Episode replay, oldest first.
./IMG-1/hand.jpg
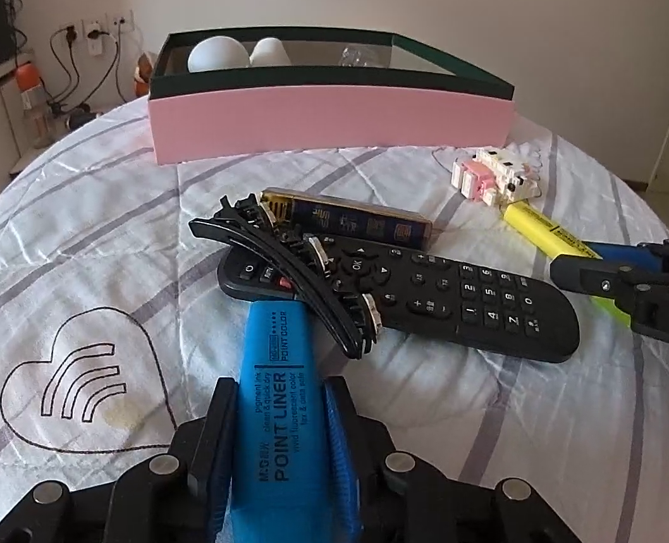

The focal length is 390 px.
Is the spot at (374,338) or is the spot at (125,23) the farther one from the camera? spot at (125,23)
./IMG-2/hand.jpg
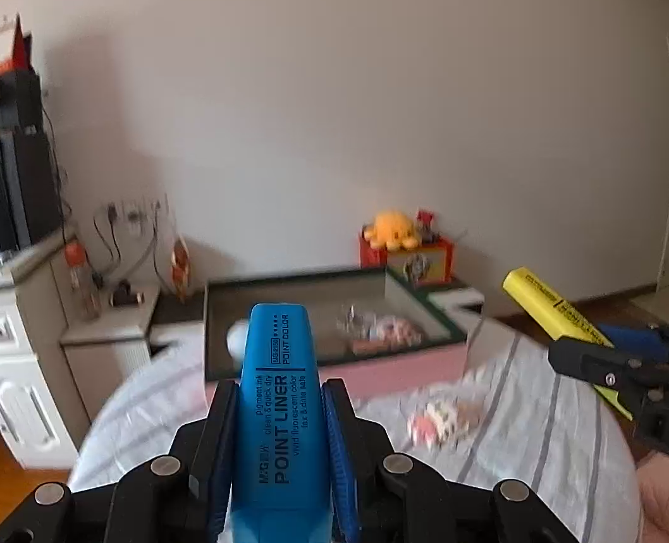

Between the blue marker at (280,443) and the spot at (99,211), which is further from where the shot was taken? spot at (99,211)
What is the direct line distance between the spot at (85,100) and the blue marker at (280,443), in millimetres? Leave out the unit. 1461
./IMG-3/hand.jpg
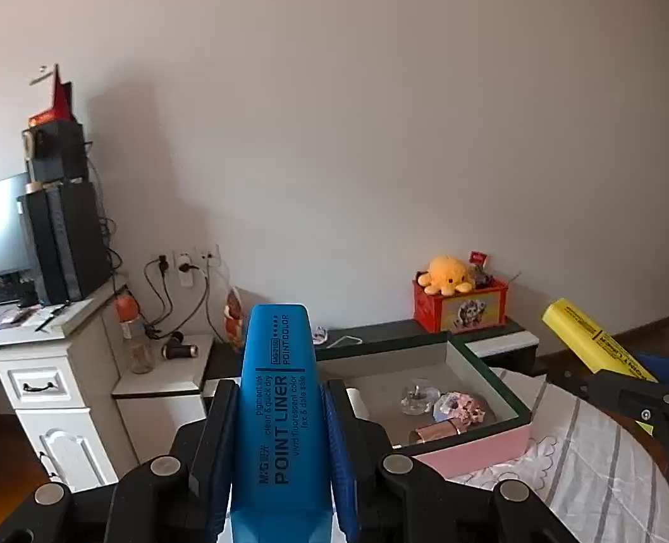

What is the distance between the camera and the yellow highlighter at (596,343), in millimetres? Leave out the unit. 156
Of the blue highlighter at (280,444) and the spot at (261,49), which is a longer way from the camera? spot at (261,49)
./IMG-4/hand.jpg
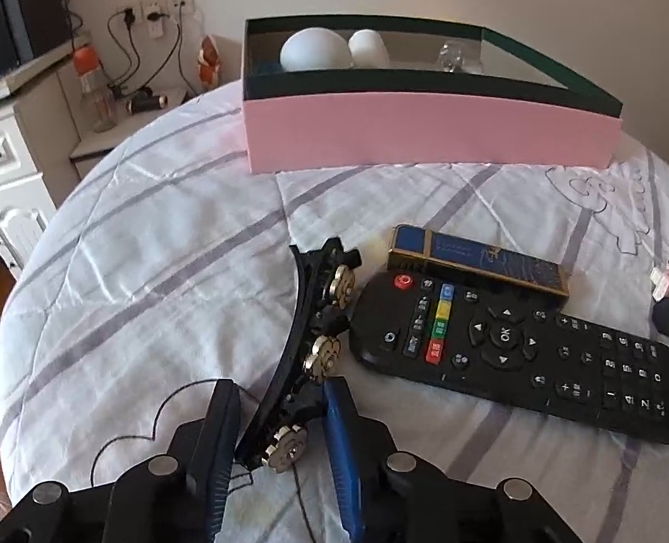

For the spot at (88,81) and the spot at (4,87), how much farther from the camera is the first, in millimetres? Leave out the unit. 260
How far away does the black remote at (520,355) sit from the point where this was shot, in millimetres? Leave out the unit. 118
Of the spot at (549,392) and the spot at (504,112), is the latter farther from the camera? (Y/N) Y
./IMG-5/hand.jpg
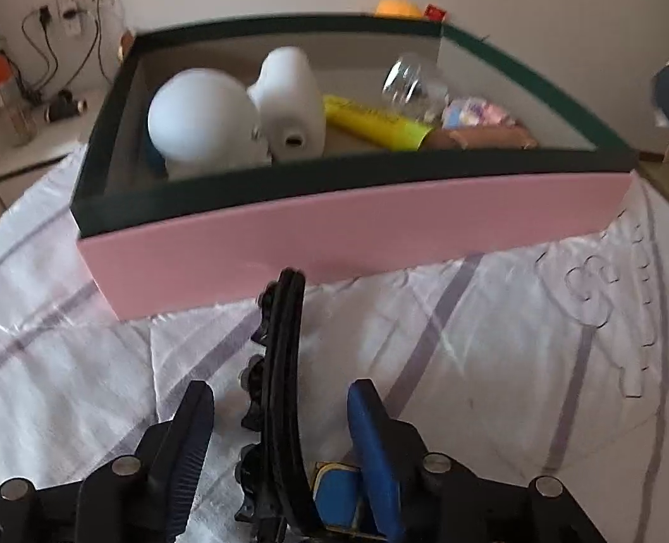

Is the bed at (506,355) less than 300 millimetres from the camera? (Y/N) Y
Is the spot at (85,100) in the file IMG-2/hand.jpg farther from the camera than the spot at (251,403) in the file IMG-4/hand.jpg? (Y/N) Y
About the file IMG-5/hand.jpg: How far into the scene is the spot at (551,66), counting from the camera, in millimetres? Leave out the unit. 1378
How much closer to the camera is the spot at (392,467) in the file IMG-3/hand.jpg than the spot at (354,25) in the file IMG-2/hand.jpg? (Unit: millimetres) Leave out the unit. 1207
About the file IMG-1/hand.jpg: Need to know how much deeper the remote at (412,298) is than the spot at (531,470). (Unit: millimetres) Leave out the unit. 36
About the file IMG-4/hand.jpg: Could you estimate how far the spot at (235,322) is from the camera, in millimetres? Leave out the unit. 134
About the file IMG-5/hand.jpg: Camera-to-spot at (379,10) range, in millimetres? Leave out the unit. 954
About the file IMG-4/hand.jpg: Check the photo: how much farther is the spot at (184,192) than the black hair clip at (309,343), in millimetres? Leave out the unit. 76
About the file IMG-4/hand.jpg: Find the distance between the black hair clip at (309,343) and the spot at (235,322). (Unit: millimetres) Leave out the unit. 32
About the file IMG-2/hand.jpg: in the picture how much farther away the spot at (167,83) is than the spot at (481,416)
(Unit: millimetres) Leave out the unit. 805
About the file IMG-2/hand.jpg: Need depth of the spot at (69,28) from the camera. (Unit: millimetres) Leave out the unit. 966
